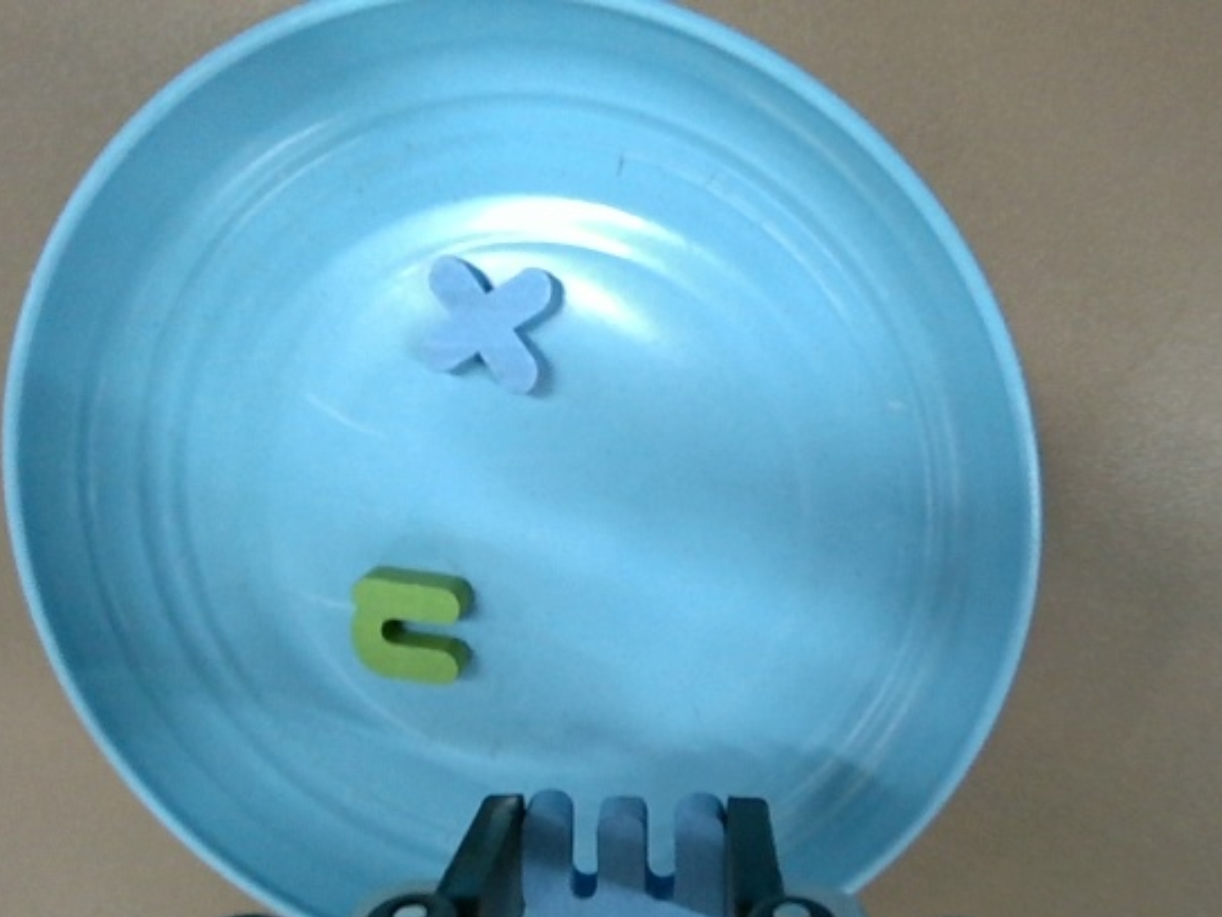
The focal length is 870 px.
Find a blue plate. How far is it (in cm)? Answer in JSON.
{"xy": [742, 540], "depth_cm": 18.6}
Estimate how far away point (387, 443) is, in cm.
18.4
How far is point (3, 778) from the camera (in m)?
0.216
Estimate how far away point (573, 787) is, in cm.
20.2
